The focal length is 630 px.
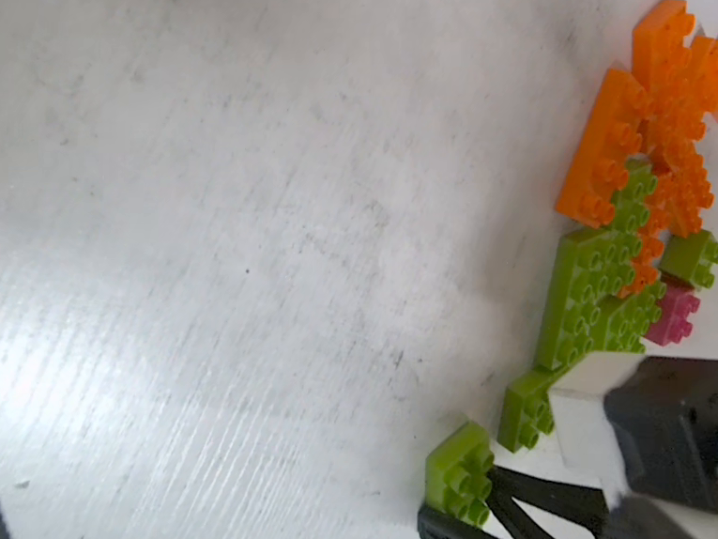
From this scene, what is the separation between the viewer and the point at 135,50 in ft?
0.406

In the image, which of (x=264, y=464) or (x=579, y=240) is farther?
(x=579, y=240)

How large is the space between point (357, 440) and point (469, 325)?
0.216 ft

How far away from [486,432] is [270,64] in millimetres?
220

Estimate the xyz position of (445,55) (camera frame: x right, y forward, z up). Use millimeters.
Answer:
(27, 196, 64)

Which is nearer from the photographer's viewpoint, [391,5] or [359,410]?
[391,5]

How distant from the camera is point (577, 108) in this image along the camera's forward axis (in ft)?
0.890

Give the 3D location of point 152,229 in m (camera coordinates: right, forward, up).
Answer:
(-0.049, 0.143, 0.009)

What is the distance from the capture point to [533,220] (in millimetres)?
277

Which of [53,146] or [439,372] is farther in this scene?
[439,372]

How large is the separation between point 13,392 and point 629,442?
194 mm

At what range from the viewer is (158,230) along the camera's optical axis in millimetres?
145

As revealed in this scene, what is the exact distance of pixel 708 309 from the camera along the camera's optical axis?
542mm

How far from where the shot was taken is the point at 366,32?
0.168 m

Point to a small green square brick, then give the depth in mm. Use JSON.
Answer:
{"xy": [691, 257], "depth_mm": 408}

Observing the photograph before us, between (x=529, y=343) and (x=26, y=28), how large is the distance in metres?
0.265

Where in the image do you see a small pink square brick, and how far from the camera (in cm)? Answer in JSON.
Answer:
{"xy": [672, 318], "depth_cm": 40.7}

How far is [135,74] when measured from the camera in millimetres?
126

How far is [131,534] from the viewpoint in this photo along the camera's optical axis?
0.176 m
